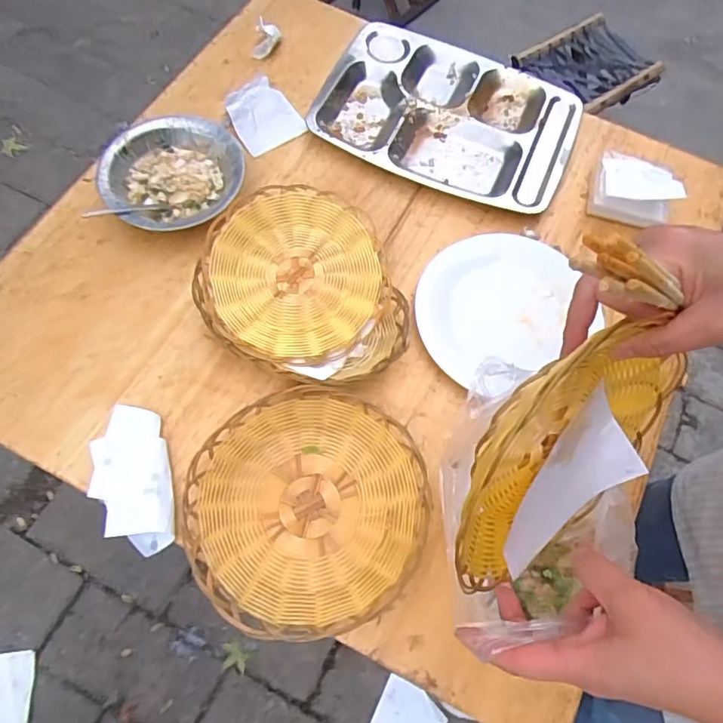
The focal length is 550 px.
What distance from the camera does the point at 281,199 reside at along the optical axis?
0.64 metres

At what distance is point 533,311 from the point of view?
65.4 cm

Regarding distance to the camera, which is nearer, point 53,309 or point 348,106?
point 53,309

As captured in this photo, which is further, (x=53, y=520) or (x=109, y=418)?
(x=53, y=520)

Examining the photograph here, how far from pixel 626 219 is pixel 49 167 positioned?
1542 mm

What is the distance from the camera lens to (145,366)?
0.63 meters

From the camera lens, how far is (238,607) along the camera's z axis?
498mm

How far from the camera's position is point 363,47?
32.25 inches

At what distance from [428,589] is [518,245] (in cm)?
42.2

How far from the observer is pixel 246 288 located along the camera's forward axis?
619 mm

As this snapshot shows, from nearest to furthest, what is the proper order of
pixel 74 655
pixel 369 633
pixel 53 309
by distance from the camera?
1. pixel 369 633
2. pixel 53 309
3. pixel 74 655

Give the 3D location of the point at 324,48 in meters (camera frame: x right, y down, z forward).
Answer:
(-0.059, -0.494, 0.863)

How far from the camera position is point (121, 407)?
0.59 meters

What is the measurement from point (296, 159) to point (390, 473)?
0.45 metres

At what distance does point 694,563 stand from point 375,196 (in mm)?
569

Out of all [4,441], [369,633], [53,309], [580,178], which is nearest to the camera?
[369,633]

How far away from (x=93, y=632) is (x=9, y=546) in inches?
9.18

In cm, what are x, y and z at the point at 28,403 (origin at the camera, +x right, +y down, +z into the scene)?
(-36.6, 4.6, 60.0)

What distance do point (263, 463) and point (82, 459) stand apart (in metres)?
0.19

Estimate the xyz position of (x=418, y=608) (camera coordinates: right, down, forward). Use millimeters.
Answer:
(57, 246, 544)

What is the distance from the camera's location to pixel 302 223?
2.084ft

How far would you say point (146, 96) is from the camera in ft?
4.80
